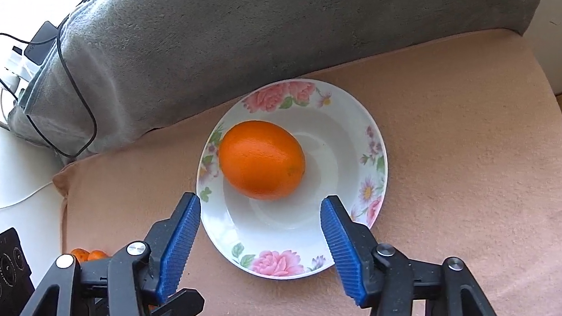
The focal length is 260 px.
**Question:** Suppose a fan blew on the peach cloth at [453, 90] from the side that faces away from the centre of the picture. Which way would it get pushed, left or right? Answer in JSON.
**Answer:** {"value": "left"}

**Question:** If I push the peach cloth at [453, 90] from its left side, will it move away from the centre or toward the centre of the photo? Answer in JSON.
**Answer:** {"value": "away from the centre"}

